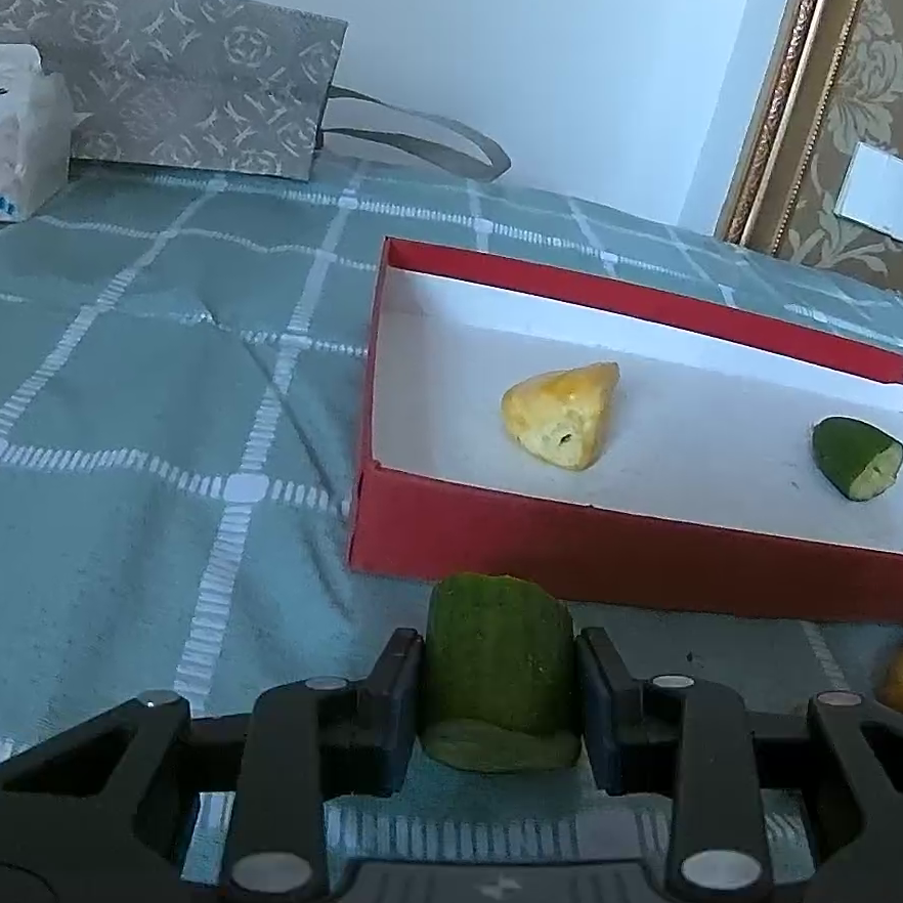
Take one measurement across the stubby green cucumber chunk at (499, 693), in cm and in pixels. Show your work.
Real span ≈ 3.7 cm
Edge pixels: (499, 575), (499, 773)
Apparent span = 773 - 575 = 198 px
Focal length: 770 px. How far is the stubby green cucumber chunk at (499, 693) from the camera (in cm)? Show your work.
Depth = focal length × real span / apparent span = 770 × 3.7 / 198 = 14.4 cm
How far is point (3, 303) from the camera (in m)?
0.267
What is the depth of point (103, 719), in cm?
8.5
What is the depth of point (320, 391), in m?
0.272
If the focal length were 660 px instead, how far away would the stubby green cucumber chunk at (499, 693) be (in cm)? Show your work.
Depth = focal length × real span / apparent span = 660 × 3.7 / 198 = 12.3 cm
